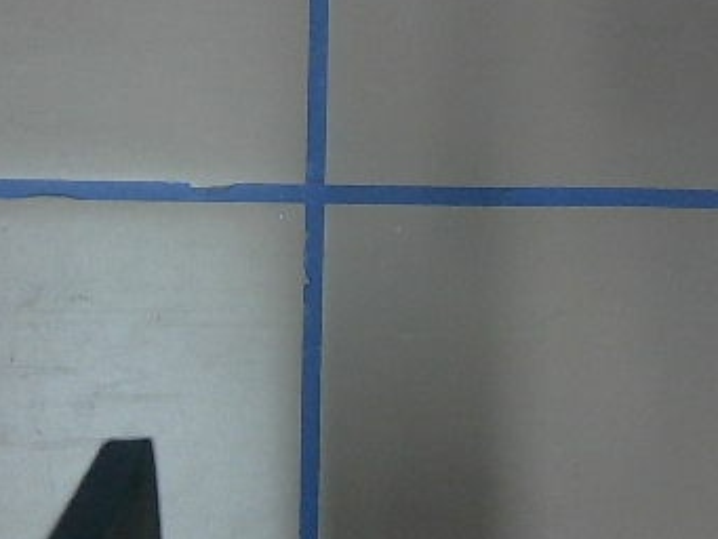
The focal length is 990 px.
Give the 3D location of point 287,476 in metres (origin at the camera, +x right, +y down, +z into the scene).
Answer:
(-0.037, 0.107, 0.515)

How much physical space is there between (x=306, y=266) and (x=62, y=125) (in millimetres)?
140

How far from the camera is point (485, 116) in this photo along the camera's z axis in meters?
0.503

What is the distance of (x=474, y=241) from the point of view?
1.670ft

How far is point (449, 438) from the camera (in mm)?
518

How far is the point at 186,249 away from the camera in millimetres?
500

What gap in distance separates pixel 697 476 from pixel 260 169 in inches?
11.18

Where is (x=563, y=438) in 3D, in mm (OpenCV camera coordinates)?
(108, 89, 522)

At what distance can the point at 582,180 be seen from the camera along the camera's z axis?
50.9cm

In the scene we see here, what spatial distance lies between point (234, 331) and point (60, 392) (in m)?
0.092

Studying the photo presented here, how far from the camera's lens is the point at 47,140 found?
0.491 metres

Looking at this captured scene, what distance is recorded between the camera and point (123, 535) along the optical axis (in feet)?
0.421

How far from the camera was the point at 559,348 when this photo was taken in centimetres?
51.7

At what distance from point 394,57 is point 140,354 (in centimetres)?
19.9

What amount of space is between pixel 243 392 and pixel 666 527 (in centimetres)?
23.7

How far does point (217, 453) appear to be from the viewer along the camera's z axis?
511 mm

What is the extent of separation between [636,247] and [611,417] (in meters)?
0.091

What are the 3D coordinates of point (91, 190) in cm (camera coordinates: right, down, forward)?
(-13.4, -4.0, 49.4)
